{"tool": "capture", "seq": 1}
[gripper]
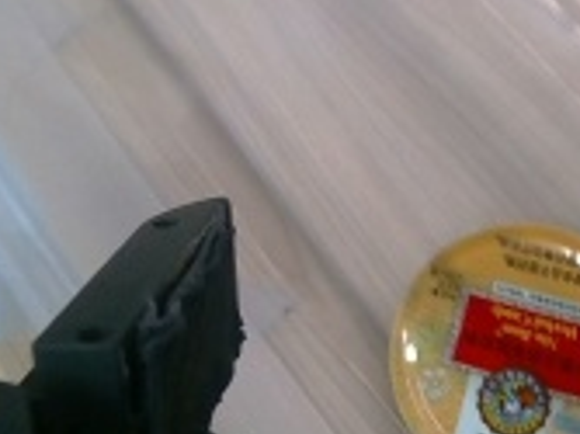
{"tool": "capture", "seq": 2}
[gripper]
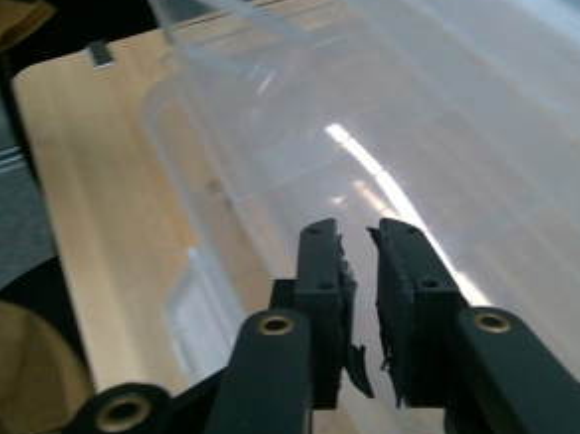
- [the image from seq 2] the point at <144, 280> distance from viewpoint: 323 mm
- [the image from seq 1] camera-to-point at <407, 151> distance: 229 mm
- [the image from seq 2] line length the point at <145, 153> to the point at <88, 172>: 51 mm
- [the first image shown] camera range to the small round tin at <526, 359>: 185 mm
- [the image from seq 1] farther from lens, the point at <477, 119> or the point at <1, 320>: the point at <477, 119>
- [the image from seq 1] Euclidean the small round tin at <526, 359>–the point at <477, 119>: 77 mm
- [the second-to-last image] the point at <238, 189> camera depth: 242 mm
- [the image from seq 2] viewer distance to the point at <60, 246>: 344 mm
